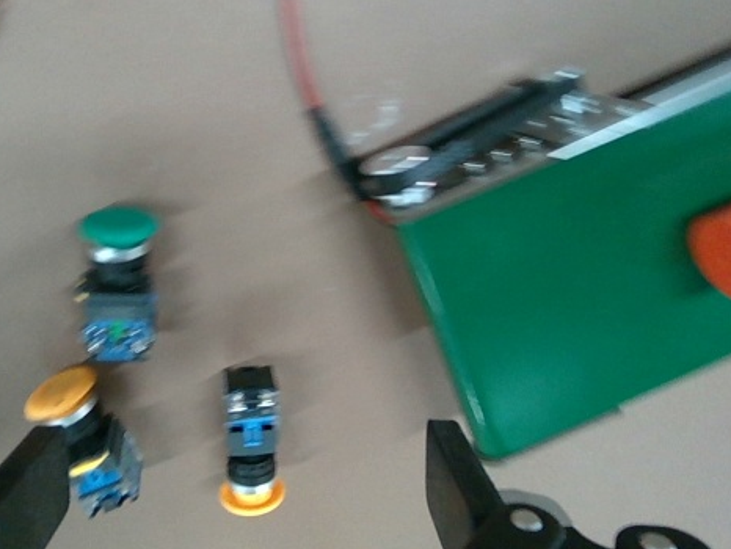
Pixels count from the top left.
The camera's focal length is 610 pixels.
is it lined up with the buttons near <254, 432> within 50mm or not
Yes or no?
no
Quick check: fingertips to the buttons near <254, 432>, along the approach axis, how far (mm)?
I'd say 168mm.
